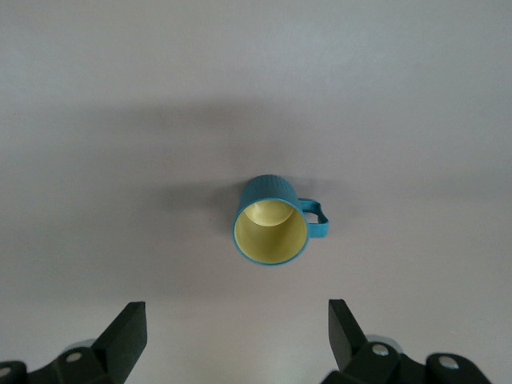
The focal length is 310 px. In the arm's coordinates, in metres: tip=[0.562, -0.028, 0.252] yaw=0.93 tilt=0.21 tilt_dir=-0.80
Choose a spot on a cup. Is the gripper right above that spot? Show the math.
Cup: at (273, 231)
Where the gripper would land: (251, 195)
Offset right in the image ≈ 0.025 m
Offset up in the image ≈ -0.071 m
Image right, in the arm's axes = (cos(yaw), sin(yaw)) = (cos(0.93), sin(0.93)) = (0.598, 0.802)
Image up, in the arm's axes = (-sin(yaw), cos(yaw)) = (-0.802, 0.598)
Move = offset right × image right + offset up × image up = 0.025 × (0.598, 0.802) + (-0.071) × (-0.802, 0.598) = (0.072, -0.022) m
Goal = tip + move = (0.562, -0.028) + (0.072, -0.022) = (0.634, -0.050) m
Distance to move = √(0.072² + (-0.022)²) = 0.075 m
Lined up (within 0.02 m)? 0.075 ≥ 0.02, so no
